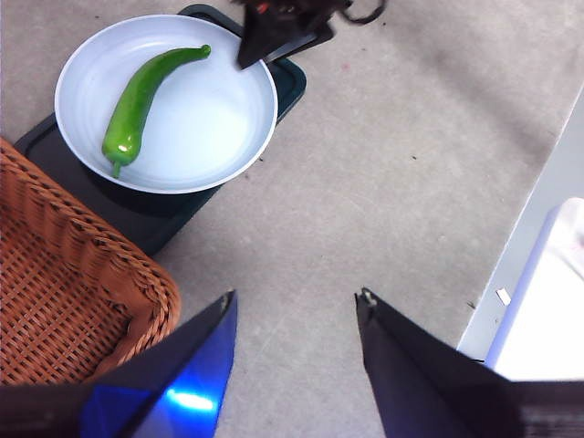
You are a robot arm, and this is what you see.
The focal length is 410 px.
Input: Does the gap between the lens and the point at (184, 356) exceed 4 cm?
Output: yes
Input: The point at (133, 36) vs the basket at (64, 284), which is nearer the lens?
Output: the basket at (64, 284)
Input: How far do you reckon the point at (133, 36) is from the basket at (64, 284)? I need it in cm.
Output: 25.0 cm
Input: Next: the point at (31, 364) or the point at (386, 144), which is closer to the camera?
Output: the point at (31, 364)
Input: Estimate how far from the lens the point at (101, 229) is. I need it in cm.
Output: 30.7 cm
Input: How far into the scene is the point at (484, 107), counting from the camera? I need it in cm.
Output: 49.1 cm
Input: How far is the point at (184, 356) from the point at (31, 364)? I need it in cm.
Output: 30.2 cm
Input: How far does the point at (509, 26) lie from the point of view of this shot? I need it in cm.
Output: 54.8 cm
